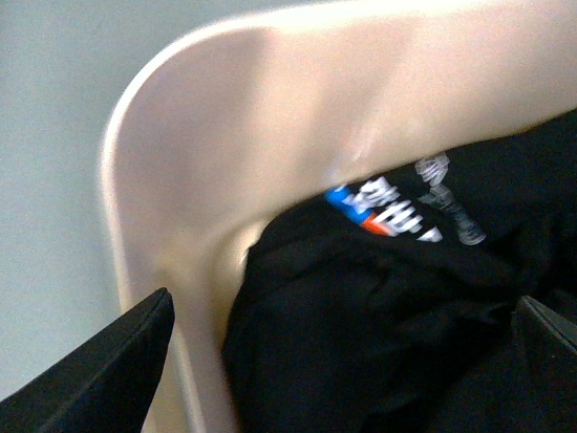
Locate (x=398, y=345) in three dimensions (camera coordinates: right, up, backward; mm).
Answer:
(70, -82, -262)

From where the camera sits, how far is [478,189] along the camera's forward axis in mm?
292

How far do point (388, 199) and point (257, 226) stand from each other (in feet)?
0.304

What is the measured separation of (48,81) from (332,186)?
36.8 centimetres

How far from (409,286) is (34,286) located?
0.313 m

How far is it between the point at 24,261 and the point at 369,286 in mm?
303

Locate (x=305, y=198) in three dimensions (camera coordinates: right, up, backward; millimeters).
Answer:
(11, 11, -270)

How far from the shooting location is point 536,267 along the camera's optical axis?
297 millimetres

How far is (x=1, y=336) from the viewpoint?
1.127 ft

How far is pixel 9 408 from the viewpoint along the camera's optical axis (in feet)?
0.208

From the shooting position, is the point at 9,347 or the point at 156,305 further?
the point at 9,347

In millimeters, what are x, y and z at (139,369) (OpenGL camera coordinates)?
(-30, -31, -83)

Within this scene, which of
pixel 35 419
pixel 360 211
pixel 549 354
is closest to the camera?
pixel 35 419

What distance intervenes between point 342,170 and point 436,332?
0.122 m

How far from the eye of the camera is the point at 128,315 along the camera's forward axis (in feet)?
0.286

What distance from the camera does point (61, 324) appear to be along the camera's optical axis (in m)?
0.351

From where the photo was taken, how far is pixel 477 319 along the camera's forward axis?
0.268 meters

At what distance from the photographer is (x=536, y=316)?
9.0 centimetres

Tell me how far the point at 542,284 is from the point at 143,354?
12.01 inches

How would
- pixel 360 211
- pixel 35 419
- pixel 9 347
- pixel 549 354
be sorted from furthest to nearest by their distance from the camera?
pixel 9 347 > pixel 360 211 > pixel 549 354 > pixel 35 419

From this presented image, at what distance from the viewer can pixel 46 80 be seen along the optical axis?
0.460 m

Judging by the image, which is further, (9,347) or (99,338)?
(9,347)
